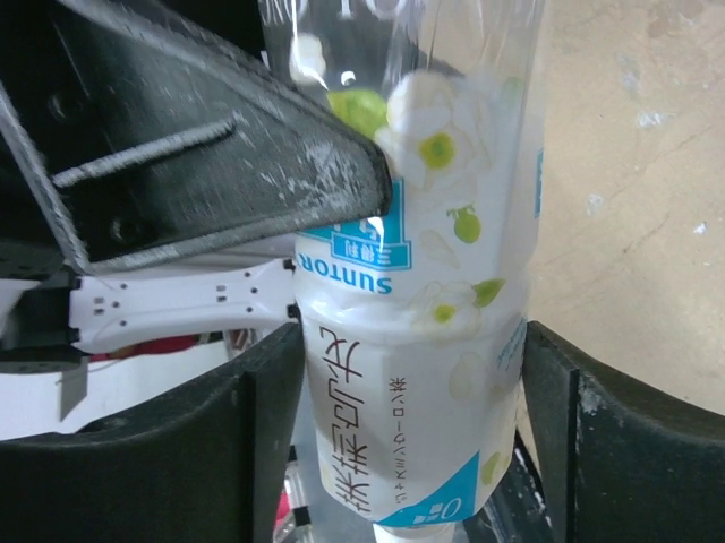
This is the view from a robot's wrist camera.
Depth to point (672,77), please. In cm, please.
around 30.7 cm

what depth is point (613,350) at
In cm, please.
around 33.8 cm

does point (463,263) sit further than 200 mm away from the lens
no

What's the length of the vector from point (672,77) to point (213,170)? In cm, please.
around 33.1 cm

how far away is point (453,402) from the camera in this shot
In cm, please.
around 11.3 cm

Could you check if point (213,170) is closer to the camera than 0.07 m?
no

